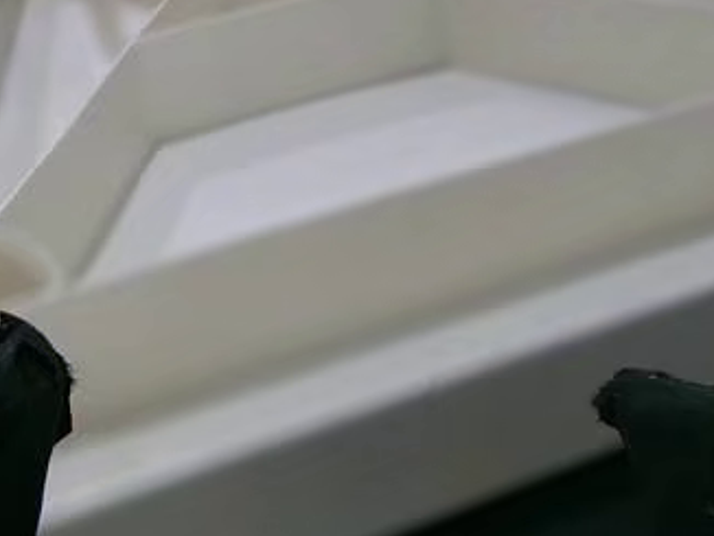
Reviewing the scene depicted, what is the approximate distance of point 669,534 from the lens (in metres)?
0.091

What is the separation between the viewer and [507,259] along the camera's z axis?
0.169 m

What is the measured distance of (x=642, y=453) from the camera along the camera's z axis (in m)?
0.097

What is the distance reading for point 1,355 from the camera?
0.285 ft

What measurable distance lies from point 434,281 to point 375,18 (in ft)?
0.424

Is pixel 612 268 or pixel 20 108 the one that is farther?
pixel 20 108

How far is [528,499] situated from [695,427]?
0.075 metres

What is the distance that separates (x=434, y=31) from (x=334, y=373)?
154 millimetres

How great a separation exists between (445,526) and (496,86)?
0.152 meters

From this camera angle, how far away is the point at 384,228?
6.22 inches

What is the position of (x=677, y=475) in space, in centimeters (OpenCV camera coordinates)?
(3.1, 2.0, 9.0)

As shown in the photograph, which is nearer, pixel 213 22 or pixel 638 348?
pixel 638 348

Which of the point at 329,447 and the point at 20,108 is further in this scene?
the point at 20,108

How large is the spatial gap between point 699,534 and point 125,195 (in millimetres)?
182

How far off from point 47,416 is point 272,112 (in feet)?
0.609

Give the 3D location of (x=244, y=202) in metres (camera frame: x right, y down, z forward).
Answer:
(-0.029, -0.017, 0.232)

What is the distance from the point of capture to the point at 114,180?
9.23 inches

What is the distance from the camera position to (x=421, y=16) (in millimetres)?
272

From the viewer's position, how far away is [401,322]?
162 millimetres

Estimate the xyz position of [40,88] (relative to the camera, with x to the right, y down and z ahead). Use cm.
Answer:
(-10.2, -5.8, 28.2)

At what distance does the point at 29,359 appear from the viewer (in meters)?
0.091
